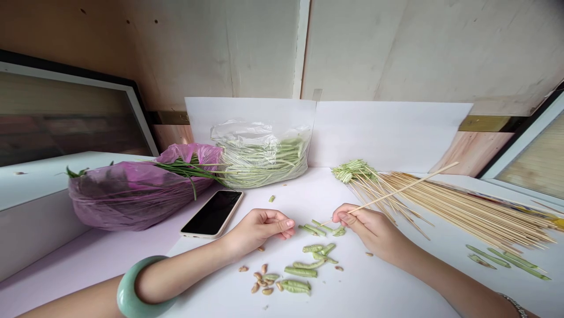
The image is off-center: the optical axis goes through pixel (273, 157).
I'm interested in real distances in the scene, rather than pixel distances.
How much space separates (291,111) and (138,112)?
594 mm

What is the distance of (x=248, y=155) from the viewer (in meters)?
0.41

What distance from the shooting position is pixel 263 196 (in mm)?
392

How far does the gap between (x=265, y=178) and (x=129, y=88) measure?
641 mm

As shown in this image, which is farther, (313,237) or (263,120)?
(263,120)

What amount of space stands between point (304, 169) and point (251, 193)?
0.24 metres

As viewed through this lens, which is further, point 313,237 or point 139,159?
point 139,159

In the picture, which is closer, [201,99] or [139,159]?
[139,159]

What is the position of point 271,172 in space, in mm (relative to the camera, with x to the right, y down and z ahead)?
(-6, 61, 414)

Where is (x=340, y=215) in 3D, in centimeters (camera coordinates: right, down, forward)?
(10.3, 12.1, 21.2)

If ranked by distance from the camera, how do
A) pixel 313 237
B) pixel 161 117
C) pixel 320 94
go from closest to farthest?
1. pixel 313 237
2. pixel 320 94
3. pixel 161 117

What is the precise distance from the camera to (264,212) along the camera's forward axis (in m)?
0.24

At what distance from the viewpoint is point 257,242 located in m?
0.20

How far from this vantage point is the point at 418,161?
587 millimetres

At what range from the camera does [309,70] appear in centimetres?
48.2

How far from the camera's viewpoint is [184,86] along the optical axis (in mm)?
536

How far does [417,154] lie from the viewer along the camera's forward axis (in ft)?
1.89

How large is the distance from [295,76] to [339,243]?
0.63 metres

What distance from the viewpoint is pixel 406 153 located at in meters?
0.58

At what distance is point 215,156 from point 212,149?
0.03 m

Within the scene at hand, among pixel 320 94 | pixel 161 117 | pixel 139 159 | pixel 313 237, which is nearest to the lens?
pixel 313 237

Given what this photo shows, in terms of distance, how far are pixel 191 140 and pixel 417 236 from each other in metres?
0.82

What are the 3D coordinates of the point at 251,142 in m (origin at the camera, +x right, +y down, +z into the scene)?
(-0.068, -0.060, 0.430)
